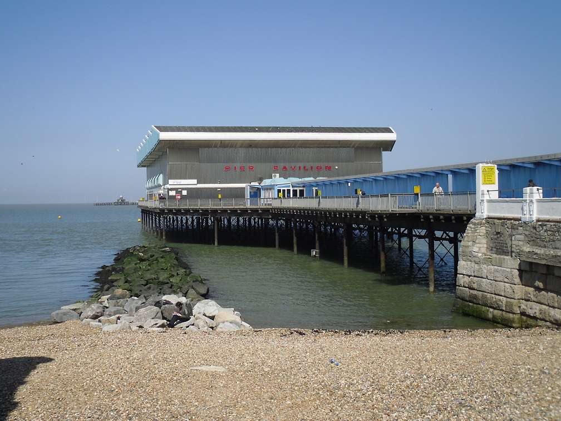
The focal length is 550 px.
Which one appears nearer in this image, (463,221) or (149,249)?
(463,221)

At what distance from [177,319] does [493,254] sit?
9933 mm

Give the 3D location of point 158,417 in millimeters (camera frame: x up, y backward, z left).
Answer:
(-3245, -8594, 1912)

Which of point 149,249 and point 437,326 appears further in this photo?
point 149,249

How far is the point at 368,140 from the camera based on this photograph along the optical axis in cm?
6353

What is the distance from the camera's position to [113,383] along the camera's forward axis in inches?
400

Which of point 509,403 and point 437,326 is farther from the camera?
point 437,326

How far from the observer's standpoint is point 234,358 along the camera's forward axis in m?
11.9

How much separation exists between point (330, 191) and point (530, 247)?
2736cm

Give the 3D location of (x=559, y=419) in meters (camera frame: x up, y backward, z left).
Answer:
(-3.01, -7.92, -4.02)

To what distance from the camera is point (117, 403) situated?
30.1ft

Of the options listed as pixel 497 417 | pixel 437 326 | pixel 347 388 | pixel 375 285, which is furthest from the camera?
pixel 375 285

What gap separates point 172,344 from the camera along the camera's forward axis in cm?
1351

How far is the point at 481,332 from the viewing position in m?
14.5

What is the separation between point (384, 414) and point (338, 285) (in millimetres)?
17312

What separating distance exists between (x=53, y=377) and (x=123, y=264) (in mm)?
23425

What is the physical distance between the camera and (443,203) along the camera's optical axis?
21250mm

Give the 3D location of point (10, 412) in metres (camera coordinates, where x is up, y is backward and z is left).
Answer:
(-3.24, -8.80, 4.33)

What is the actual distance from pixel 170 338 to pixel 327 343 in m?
4.18

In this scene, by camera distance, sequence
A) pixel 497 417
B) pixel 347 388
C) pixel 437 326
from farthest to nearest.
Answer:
pixel 437 326 → pixel 347 388 → pixel 497 417

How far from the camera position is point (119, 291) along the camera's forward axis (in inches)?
918

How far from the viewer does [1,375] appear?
428 inches

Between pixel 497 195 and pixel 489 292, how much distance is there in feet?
11.1
